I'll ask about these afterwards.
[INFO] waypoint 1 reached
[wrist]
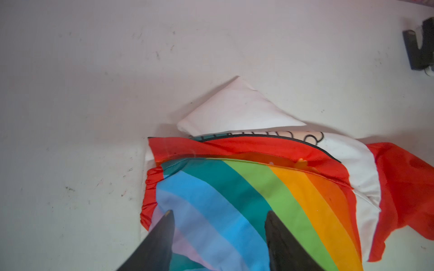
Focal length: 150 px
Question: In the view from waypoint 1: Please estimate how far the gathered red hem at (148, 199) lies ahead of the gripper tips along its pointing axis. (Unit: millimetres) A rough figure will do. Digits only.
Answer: 80

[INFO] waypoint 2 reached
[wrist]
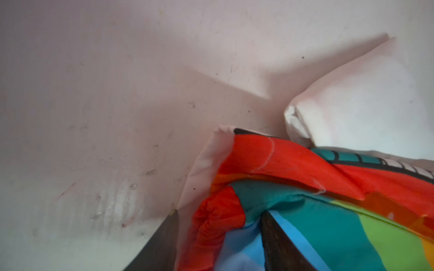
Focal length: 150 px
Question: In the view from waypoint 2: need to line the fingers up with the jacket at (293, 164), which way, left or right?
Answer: right

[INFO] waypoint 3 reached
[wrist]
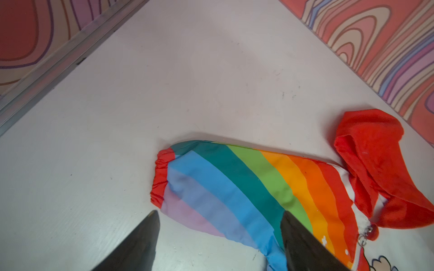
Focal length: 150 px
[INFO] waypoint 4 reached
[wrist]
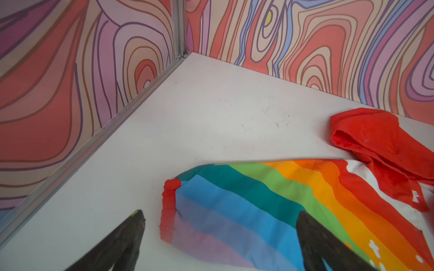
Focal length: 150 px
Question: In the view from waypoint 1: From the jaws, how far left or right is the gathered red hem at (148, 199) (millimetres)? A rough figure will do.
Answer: left 92

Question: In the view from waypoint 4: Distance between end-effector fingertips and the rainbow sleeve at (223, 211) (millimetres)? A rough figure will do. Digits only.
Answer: 140

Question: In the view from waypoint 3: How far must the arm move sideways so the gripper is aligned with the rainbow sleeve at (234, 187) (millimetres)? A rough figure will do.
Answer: right 28

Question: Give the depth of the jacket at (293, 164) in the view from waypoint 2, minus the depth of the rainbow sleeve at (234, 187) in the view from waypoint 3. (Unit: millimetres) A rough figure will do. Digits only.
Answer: -159

